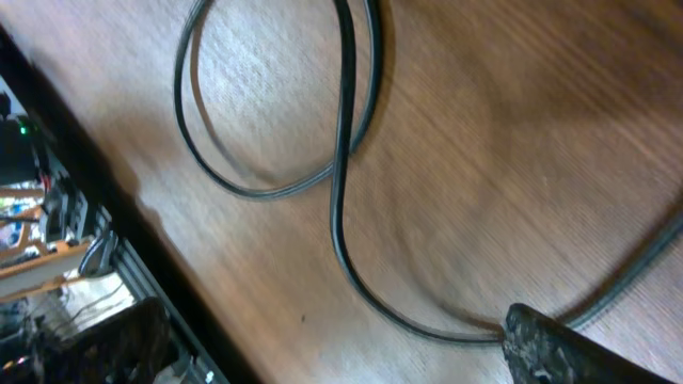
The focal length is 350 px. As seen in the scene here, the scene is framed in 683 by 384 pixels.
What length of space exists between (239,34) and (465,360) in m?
0.217

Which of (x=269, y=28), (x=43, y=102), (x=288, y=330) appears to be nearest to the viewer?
(x=269, y=28)

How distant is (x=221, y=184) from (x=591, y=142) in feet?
0.674

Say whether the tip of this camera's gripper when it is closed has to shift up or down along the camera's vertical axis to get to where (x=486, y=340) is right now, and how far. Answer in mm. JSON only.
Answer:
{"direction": "down", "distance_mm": 37}

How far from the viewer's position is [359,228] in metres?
0.191

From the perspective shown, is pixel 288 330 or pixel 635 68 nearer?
pixel 635 68

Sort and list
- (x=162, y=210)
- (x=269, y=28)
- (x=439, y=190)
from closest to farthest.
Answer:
(x=439, y=190), (x=269, y=28), (x=162, y=210)

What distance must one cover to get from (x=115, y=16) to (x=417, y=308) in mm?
301

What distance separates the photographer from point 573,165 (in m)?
0.130

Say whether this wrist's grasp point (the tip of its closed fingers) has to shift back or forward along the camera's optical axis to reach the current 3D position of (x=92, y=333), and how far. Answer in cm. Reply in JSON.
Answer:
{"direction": "back", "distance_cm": 2.5}

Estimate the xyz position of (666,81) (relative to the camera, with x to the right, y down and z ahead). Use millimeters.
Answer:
(105, -35, 110)

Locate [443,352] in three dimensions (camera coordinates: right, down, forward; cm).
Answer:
(5.5, 8.5, 18.2)

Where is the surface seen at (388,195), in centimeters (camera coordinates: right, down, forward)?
(2.5, 0.2, 17.5)

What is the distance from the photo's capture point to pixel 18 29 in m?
0.361

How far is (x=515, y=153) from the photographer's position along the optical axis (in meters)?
0.139

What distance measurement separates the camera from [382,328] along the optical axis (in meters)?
0.200

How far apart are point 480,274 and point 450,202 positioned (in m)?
0.036

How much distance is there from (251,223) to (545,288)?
17.6 centimetres

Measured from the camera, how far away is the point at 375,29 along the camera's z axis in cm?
15.5

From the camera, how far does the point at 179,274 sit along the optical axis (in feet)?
1.020

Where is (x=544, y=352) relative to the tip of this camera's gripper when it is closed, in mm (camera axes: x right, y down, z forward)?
(46, 1, -18)

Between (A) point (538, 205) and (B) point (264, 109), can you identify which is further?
(B) point (264, 109)

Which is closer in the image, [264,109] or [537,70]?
[537,70]

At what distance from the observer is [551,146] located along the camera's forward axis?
5.20 inches

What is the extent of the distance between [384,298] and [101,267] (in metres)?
0.297

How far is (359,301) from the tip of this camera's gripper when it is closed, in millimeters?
114

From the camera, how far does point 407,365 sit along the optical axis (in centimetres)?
19.7
